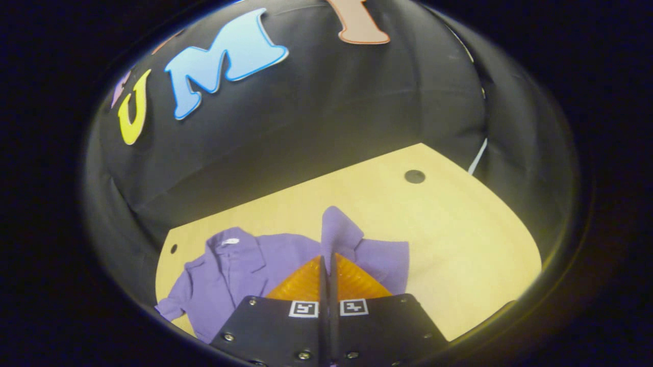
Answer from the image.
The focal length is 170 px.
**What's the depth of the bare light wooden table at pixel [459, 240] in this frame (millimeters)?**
181

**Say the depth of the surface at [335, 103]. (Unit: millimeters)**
346

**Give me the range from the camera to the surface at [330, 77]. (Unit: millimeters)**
298

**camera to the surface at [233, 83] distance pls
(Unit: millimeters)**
256

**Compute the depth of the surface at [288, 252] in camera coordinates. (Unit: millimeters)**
253

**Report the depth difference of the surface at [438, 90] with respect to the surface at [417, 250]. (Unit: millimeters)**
128

